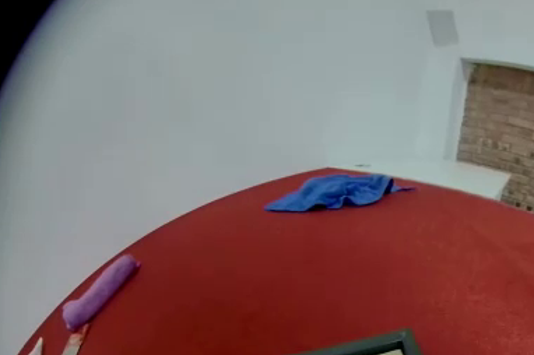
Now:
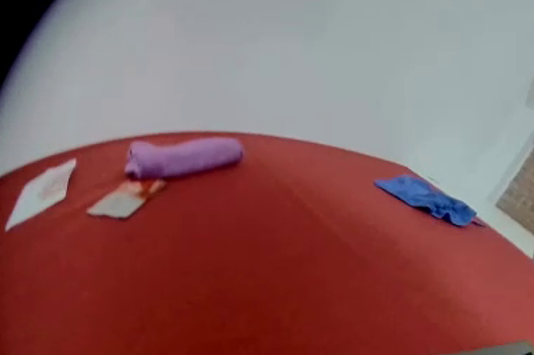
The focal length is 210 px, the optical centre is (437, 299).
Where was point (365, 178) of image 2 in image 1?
[257, 208]
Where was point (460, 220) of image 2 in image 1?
[370, 197]
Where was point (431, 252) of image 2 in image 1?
[298, 261]
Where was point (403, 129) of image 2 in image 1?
[303, 134]
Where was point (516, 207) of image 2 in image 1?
[478, 152]
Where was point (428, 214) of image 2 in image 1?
[326, 210]
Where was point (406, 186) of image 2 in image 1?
[305, 193]
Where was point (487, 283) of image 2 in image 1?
[380, 264]
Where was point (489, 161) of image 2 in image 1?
[426, 118]
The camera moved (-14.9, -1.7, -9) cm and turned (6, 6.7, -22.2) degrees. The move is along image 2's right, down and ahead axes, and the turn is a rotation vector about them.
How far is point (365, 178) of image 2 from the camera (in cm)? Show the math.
Same point in image 1: (257, 208)
Lens distortion: too large to triangulate
Depth ≈ 39.7 cm
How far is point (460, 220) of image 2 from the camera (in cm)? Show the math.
Same point in image 1: (370, 197)
Lens distortion: too large to triangulate
Depth ≈ 48.3 cm
